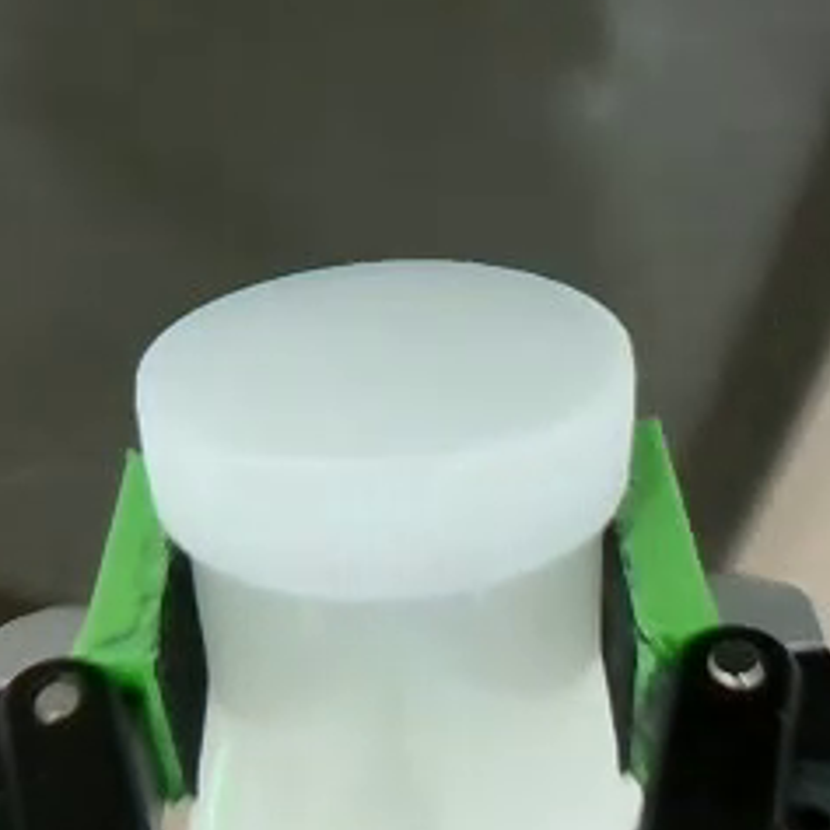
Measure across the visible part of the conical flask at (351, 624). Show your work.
Physical span ≈ 4.1 cm
Edge pixels: (203, 626), (595, 623)
Apparent span = √((595 - 203)² + (626 - 623)²) = 392 px
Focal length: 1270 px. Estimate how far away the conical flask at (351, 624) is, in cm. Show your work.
Depth = focal length × physical span / apparent span = 1270 × 4.1 / 392 = 13.3 cm
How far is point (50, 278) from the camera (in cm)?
34.8
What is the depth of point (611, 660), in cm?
13.0
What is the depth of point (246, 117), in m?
0.333
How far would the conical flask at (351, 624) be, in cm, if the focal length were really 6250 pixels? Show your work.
Depth = focal length × physical span / apparent span = 6250 × 4.1 / 392 = 65.4 cm
